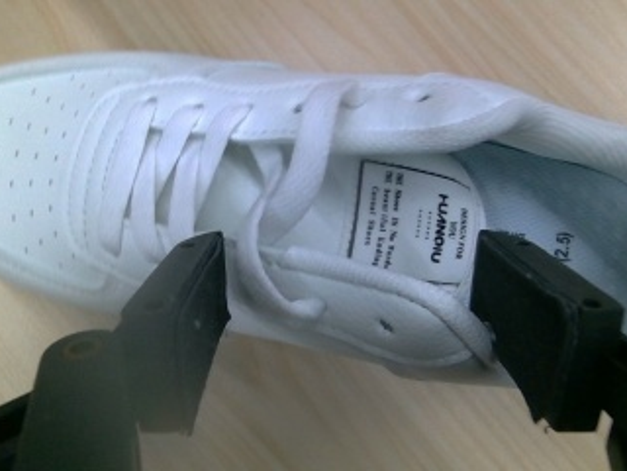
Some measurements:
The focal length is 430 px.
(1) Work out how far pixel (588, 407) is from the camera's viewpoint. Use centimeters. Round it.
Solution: 7 cm.
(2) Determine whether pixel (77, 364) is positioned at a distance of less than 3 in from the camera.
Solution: Yes.
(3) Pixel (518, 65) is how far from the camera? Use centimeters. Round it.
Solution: 21 cm.
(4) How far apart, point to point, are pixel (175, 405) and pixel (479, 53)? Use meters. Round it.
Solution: 0.21 m.
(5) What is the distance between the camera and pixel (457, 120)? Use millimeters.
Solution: 90 mm.
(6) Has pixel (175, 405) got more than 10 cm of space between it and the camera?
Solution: No.
